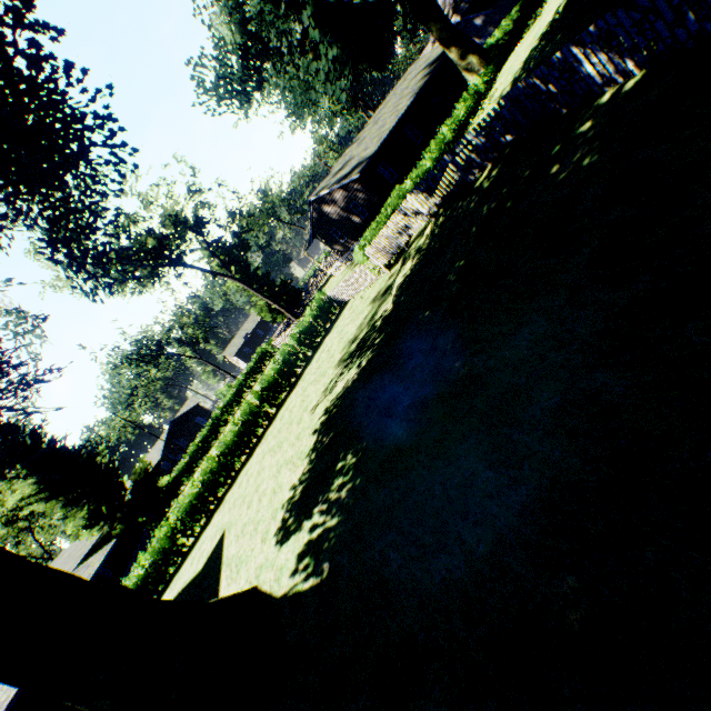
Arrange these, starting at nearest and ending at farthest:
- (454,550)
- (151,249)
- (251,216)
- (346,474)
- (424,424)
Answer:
(454,550) → (424,424) → (346,474) → (151,249) → (251,216)

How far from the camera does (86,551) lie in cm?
2723

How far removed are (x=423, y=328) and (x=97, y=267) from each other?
11.8 meters

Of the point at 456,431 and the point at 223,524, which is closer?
the point at 456,431

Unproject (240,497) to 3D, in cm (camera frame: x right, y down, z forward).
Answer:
(-556, 685, 1719)

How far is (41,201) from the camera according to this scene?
13.2 meters

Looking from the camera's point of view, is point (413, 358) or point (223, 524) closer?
point (413, 358)

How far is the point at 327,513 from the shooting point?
29.1 feet

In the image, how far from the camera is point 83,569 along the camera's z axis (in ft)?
49.5

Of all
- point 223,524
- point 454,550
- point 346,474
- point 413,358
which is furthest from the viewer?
point 223,524

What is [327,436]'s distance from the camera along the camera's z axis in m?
12.2

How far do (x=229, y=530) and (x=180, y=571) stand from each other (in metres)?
5.92

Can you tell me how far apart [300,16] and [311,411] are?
19205 millimetres

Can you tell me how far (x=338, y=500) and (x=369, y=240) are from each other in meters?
14.2

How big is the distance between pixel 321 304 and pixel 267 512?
15.1 meters

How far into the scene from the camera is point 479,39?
44.6m

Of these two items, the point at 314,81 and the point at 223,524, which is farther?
the point at 314,81

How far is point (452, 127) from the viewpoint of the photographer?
2120cm

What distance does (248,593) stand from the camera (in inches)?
365

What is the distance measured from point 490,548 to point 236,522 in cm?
1344

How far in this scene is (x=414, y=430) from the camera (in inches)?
308

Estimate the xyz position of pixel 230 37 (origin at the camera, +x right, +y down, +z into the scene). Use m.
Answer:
(-7.37, -18.76, 20.95)

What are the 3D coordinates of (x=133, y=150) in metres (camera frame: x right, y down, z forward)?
(-6.84, -6.32, 10.97)
